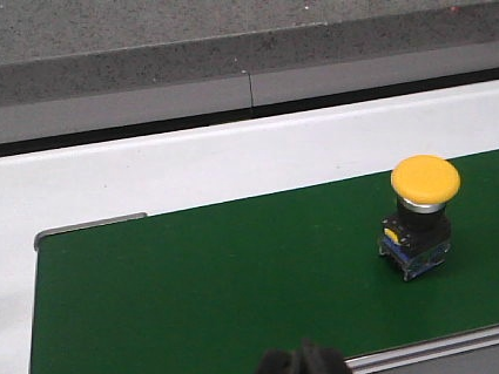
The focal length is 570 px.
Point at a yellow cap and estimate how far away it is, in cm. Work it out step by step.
Pixel: (425, 178)
Endpoints: (391, 179), (459, 179)
Size in pixels = 459 − 391 = 68 px
True size ≈ 3.7 cm
Depth = focal length × true size / size in pixels = 570 × 3.7 / 68 = 31.0 cm
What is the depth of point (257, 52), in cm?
53.8
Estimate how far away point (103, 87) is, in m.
0.538
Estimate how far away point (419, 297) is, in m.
0.363
